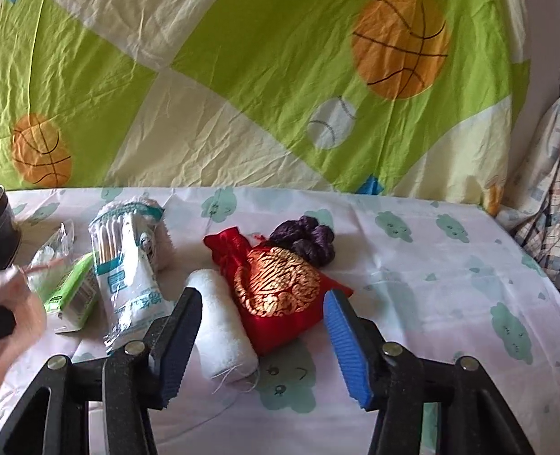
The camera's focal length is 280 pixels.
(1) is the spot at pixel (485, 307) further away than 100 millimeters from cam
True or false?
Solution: True
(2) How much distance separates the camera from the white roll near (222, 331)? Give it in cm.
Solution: 15.2
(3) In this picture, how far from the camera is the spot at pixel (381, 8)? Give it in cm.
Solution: 24.1
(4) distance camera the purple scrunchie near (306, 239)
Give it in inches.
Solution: 10.0
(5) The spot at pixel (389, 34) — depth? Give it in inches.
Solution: 10.2
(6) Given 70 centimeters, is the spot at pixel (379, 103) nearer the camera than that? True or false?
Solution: True
